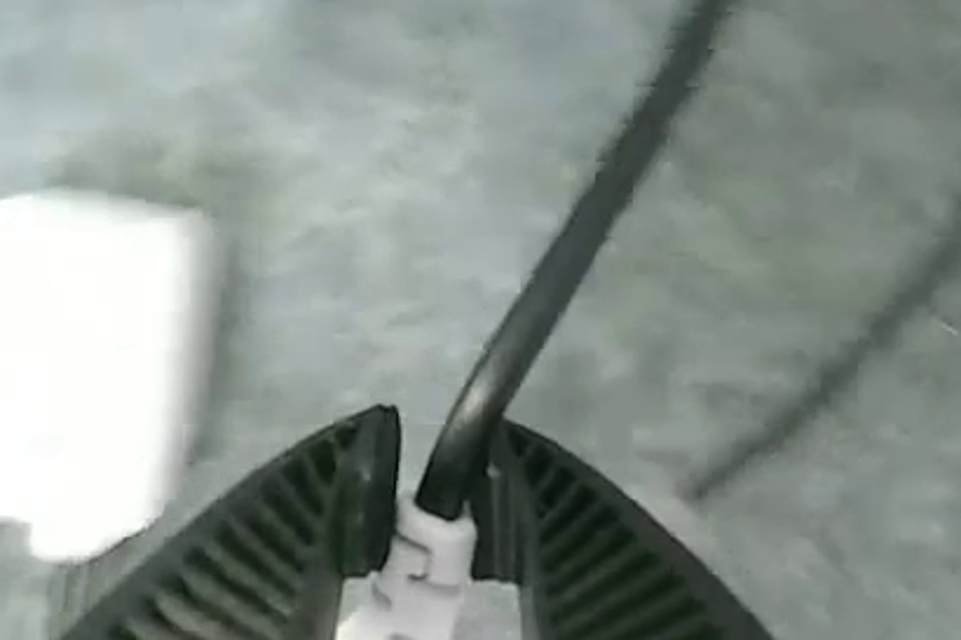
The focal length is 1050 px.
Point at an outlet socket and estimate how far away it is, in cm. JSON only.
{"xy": [80, 366], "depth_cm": 15.3}
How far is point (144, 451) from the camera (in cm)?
15.7
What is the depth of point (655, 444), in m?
0.177
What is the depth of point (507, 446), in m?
0.122
